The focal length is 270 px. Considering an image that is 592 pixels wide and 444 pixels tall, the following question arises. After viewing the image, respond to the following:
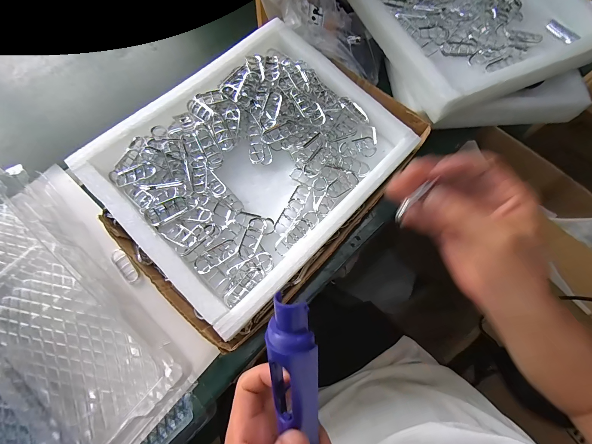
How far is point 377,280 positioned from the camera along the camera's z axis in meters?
1.166

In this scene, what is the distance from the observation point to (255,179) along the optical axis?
35.4 cm

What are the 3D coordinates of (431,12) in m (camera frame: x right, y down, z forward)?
(0.208, -0.322, 0.414)

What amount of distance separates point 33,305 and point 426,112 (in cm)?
54.3

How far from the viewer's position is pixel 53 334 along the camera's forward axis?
27.2 centimetres

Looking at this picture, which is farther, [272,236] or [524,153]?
[524,153]

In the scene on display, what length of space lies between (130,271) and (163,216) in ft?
0.350

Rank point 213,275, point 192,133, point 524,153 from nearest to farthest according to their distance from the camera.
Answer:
1. point 213,275
2. point 192,133
3. point 524,153

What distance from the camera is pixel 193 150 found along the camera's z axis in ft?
1.140

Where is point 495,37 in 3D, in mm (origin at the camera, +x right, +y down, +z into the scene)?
(296, -275, 401)

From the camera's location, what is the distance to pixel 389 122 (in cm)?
37.3

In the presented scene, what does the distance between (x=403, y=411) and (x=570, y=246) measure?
34.39 inches

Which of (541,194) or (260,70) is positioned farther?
(541,194)

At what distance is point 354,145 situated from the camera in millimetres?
374

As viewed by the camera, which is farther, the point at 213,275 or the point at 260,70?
the point at 260,70

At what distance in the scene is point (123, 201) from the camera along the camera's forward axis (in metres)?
0.304

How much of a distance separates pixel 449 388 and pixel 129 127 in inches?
22.25

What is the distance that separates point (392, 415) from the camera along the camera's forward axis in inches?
12.76

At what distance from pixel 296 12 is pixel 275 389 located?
489mm

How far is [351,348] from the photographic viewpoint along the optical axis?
1.498 feet

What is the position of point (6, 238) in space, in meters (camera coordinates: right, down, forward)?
(-0.327, 0.019, 0.305)

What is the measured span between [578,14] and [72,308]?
778mm

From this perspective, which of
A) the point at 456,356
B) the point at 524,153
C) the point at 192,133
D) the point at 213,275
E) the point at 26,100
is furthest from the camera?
the point at 524,153
